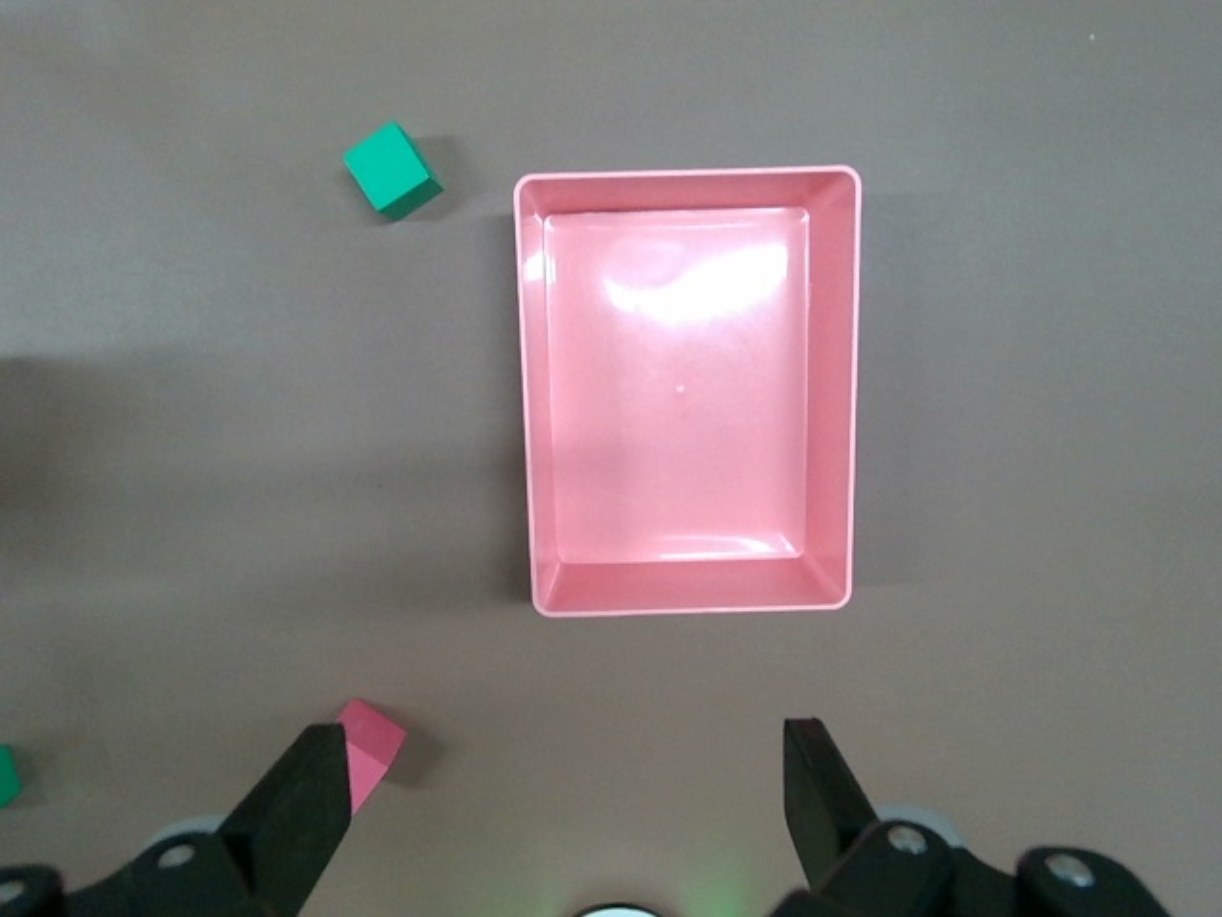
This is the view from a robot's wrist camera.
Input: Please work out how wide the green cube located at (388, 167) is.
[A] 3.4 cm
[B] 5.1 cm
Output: B
